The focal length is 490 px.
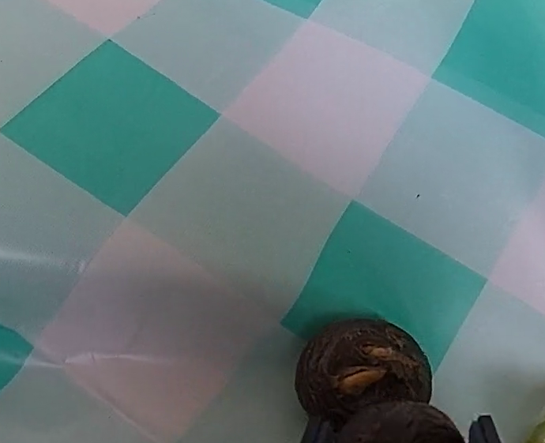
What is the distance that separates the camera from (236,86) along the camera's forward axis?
7.13 inches

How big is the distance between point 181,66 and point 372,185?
86mm

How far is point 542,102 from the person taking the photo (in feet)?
0.513

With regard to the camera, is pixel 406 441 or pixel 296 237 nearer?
pixel 406 441

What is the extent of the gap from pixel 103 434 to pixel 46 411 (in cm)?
2.0

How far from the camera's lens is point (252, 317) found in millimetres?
147

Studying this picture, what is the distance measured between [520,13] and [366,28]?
0.199 ft

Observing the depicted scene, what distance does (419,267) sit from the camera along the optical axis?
0.165 m

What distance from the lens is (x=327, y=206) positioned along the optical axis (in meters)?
0.171

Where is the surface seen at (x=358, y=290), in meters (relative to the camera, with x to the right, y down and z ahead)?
(0.029, 0.023, 0.160)

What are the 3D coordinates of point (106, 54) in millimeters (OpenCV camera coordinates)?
(-65, -64, 170)

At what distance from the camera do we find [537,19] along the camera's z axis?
0.154 m

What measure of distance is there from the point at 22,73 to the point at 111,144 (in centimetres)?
4.9

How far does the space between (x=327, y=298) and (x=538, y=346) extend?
0.079 meters

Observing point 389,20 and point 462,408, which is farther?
point 389,20

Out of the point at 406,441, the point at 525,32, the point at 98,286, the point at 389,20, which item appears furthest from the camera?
the point at 389,20

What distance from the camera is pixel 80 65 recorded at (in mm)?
164

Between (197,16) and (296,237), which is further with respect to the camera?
(197,16)

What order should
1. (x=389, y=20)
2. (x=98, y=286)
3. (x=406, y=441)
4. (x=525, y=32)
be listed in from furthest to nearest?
(x=389, y=20) → (x=525, y=32) → (x=98, y=286) → (x=406, y=441)

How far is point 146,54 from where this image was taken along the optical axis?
0.577 feet

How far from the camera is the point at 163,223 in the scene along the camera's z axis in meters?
0.147

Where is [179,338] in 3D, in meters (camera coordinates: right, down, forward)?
(-0.029, 0.034, 0.143)

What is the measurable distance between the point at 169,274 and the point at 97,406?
0.150 ft
